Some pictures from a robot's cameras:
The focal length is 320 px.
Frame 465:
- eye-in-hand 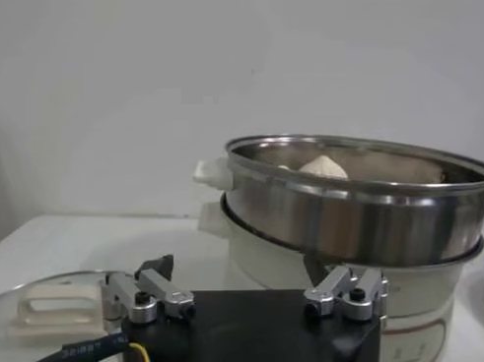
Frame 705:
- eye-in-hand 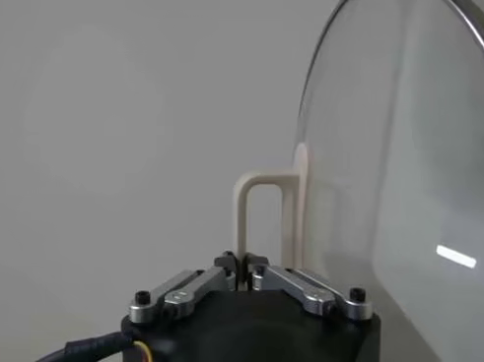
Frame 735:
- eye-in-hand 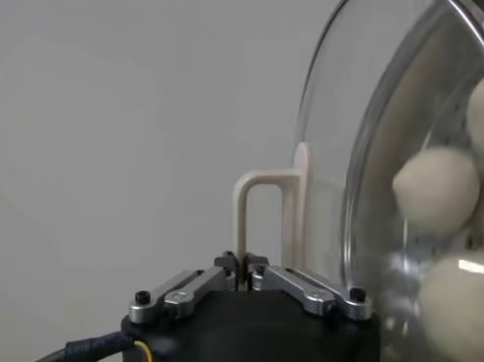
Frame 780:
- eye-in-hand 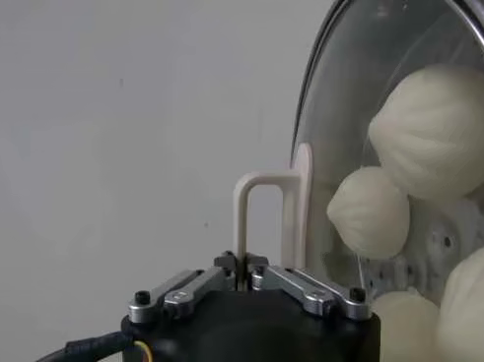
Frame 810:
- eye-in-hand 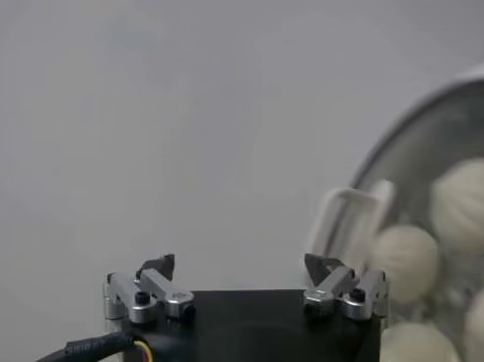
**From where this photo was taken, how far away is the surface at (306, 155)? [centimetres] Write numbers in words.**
Fifty-eight centimetres.

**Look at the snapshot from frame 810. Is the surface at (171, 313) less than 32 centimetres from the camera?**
Yes.

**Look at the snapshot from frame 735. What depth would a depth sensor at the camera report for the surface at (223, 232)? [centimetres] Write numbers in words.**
Fifty-five centimetres.

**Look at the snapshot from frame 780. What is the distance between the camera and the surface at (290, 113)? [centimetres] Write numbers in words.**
Fifty-one centimetres.

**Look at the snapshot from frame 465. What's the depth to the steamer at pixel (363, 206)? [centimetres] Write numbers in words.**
Twenty-seven centimetres.

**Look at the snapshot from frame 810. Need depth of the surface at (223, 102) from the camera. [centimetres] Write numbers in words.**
Fifty-seven centimetres.

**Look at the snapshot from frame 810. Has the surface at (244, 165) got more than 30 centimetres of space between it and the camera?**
Yes.

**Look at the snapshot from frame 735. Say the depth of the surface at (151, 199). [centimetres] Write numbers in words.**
Fifty-four centimetres.

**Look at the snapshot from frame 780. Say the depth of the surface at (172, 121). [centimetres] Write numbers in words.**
Fifty centimetres.

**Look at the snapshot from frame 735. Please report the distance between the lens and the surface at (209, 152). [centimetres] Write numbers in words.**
Fifty-four centimetres.

